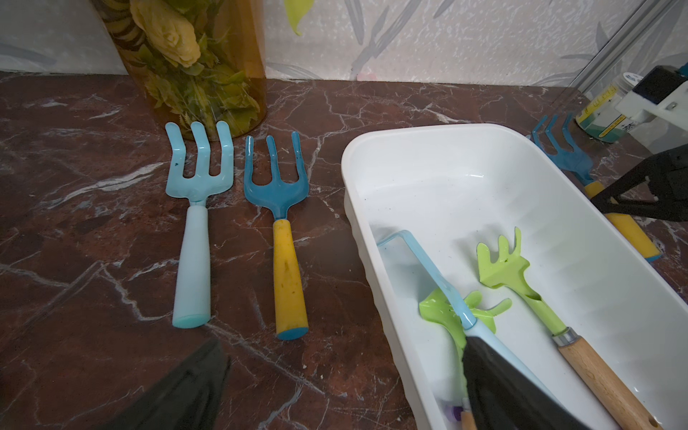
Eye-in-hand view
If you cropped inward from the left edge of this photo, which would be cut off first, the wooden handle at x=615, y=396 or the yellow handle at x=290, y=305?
The yellow handle
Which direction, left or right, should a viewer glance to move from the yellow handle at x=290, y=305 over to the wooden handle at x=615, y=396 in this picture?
Right
